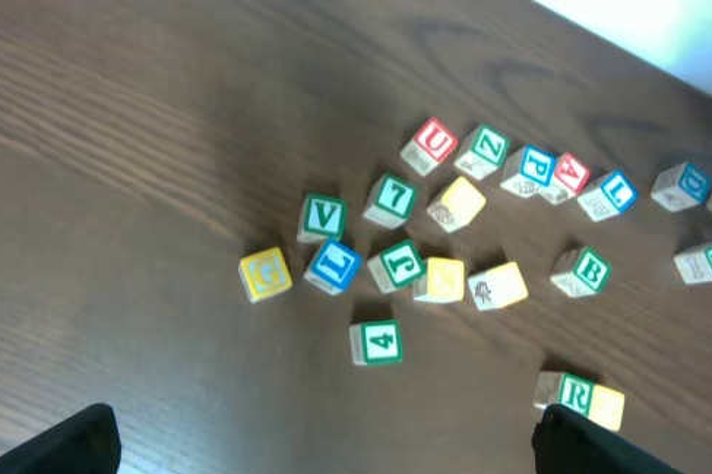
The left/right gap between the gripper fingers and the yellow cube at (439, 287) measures 4 inches to the right.
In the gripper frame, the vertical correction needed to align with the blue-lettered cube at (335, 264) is 3 inches down.
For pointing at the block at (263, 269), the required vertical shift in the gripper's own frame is down.
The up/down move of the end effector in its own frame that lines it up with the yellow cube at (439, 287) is 4 inches down.
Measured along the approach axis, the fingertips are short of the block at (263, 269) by 9 inches.
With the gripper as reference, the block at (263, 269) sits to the left.
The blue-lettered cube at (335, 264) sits 10 inches from the gripper's fingertips.
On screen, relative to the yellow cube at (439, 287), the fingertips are lower.
